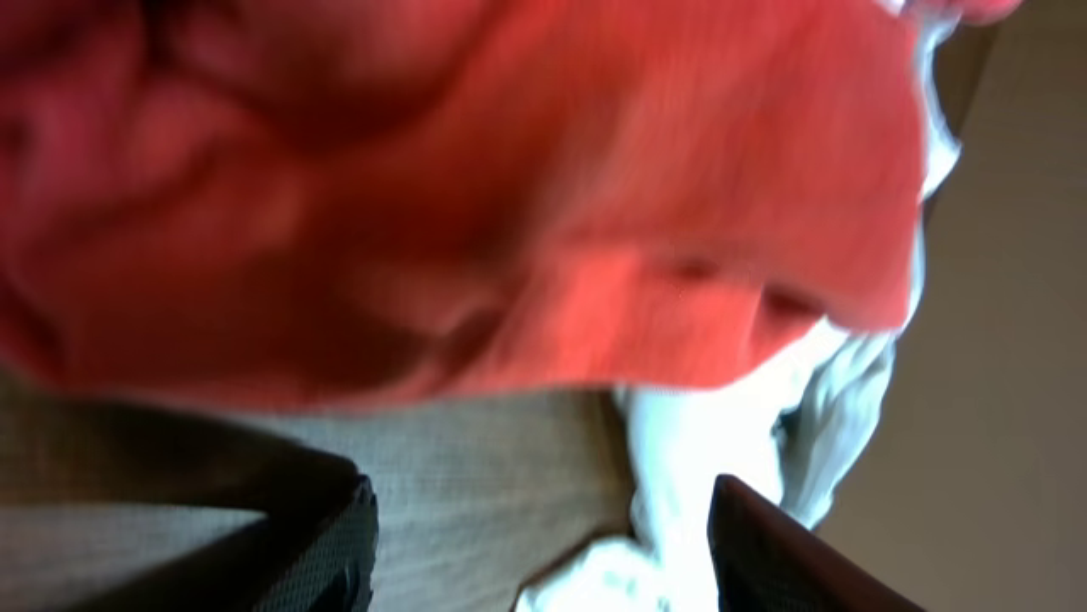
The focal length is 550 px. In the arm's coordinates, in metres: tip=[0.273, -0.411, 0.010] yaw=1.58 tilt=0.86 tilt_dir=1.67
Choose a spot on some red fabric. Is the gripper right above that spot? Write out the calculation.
Red fabric: pixel (364, 203)
Where the gripper would land: (437, 439)
Error right in the picture ≈ -0.019 m
Error up in the picture ≈ 0.052 m
Picture right, in the arm's axes = (cos(yaw), sin(yaw)) = (cos(1.58), sin(1.58)) = (-0.009, 1.000)
Picture up, in the arm's axes = (-sin(yaw), cos(yaw)) = (-1.000, -0.009)
Move = error right × picture right + error up × picture up = -0.019 × (-0.009, 1.000) + 0.052 × (-1.000, -0.009) = (-0.052, -0.019) m
New position = tip + move = (0.273, -0.411) + (-0.052, -0.019) = (0.221, -0.430) m
Length of the move = √((-0.052)² + (-0.019)²) = 0.055 m
Lined up (within 0.02 m)? 0.055 ≥ 0.02, so no
